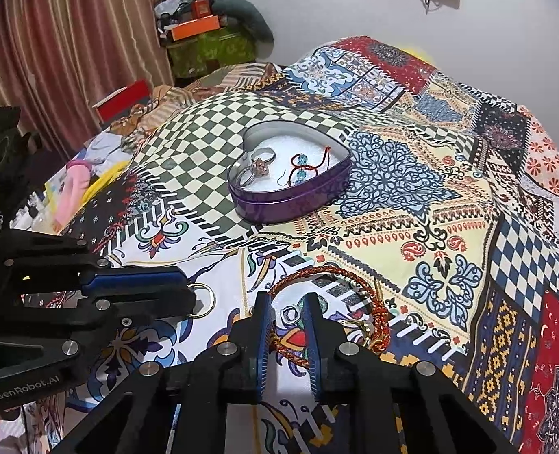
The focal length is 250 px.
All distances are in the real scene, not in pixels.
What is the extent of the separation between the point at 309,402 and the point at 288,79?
459 millimetres

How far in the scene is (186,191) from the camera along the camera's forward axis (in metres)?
0.225

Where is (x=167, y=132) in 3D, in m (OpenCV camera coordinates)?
(-0.152, -0.129, 0.300)

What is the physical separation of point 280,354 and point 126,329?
8.3cm

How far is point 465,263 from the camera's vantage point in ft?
0.439

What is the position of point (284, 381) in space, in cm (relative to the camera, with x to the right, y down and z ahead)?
(0.2, 6.9, 9.8)

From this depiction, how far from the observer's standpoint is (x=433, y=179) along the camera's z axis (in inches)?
8.23

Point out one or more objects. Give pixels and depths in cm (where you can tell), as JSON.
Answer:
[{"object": "braided bracelet", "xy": [323, 271]}, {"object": "patterned bed", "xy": [433, 231], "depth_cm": 15.0}, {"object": "purple heart-shaped tin", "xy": [291, 210], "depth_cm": 19.0}, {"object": "small silver ring", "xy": [290, 315]}]

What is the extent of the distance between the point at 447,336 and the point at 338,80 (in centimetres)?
47.7

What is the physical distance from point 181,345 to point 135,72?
188.6cm

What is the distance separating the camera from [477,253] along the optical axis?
0.453 feet

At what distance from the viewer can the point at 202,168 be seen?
0.248 metres

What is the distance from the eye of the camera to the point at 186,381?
6.2 centimetres

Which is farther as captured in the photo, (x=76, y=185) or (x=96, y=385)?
(x=76, y=185)

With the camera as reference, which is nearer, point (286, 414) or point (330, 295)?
point (286, 414)

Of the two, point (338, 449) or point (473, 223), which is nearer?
point (338, 449)

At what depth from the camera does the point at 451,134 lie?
263 mm

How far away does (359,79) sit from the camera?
431 millimetres
